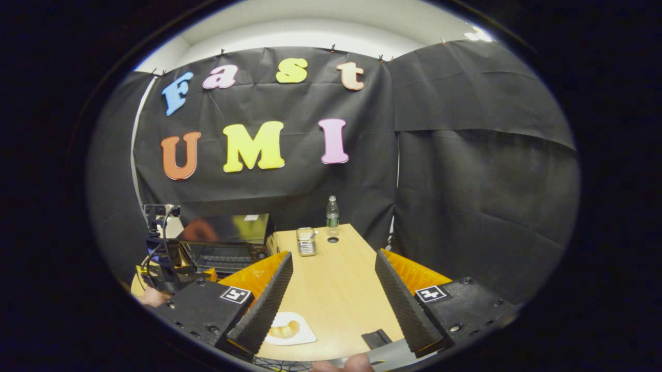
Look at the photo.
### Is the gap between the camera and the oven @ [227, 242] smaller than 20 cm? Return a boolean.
false

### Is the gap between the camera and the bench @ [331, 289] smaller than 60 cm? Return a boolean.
true

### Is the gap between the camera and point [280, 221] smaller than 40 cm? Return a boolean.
false

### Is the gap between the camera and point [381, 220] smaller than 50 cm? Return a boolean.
false

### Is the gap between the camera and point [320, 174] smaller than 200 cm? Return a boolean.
true

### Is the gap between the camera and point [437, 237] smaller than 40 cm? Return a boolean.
false

